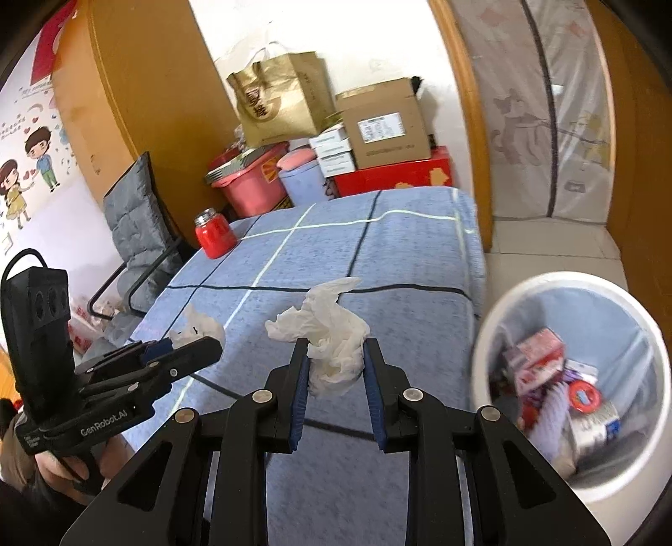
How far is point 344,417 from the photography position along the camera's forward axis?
192mm

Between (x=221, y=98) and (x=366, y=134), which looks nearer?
(x=366, y=134)

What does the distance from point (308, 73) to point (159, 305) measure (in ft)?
2.64

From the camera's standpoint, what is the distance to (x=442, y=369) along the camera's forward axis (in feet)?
0.64

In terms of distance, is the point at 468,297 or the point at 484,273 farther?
the point at 484,273

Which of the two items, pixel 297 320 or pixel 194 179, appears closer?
pixel 297 320

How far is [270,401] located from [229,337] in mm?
276

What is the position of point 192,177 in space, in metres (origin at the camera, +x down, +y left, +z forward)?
(-0.401, 0.539, 0.826)

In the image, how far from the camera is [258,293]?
37.4 cm

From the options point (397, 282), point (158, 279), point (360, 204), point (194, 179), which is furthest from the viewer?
point (194, 179)

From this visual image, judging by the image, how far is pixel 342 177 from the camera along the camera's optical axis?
0.83 metres

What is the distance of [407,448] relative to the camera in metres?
0.07

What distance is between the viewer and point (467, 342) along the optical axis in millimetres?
212

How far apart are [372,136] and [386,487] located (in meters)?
0.82

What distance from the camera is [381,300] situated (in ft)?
0.91

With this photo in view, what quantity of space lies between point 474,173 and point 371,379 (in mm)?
961

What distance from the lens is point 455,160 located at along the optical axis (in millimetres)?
789

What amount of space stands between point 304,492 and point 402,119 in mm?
835

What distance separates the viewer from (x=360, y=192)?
2.768 feet

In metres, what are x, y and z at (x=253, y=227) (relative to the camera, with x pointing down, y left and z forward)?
(-0.136, 0.195, 0.601)

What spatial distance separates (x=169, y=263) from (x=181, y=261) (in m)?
0.04

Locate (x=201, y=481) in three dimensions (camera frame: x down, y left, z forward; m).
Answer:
(0.056, 0.038, 0.050)

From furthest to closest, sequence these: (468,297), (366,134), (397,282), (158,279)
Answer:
(366,134) > (158,279) > (397,282) > (468,297)
